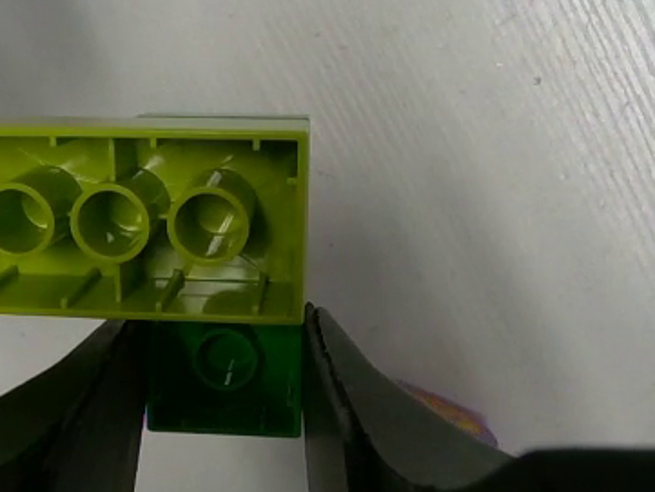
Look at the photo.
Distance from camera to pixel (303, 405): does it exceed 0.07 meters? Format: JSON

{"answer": true}

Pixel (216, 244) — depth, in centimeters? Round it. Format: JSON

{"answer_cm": 12}

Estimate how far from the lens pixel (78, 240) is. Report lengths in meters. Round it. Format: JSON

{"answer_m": 0.11}

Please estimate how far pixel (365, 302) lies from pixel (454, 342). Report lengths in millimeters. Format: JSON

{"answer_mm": 37}

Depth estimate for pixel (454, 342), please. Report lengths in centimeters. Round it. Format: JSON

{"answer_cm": 28}

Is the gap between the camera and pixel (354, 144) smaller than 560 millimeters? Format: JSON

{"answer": true}

